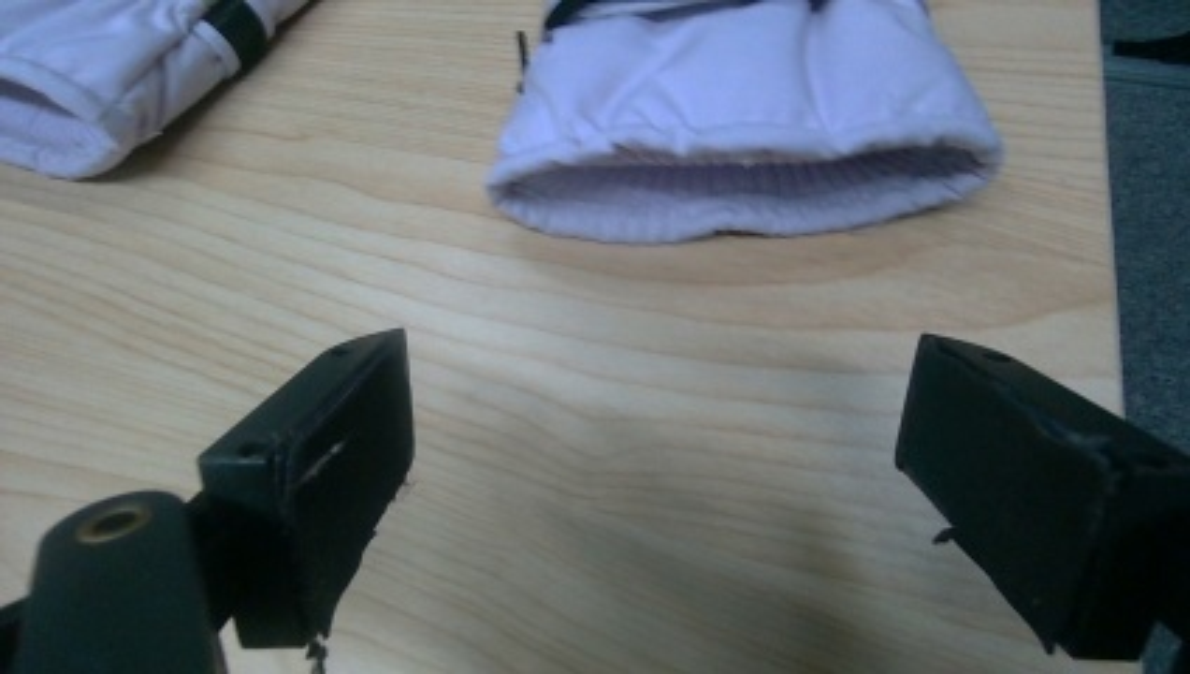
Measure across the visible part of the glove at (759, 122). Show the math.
Real size ≈ 10.8 cm
Opposite edges: (509, 122), (989, 122)
Size in the image = 989 - 509 = 480 px
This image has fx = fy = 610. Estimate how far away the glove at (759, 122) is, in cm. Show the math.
Depth = focal length × real size / size in the image = 610 × 10.8 / 480 = 13.7 cm
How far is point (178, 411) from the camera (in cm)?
15.3
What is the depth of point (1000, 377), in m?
0.077
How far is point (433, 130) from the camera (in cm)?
19.3
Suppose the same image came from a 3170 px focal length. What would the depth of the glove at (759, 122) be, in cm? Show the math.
Depth = focal length × real size / size in the image = 3170 × 10.8 / 480 = 71.3 cm
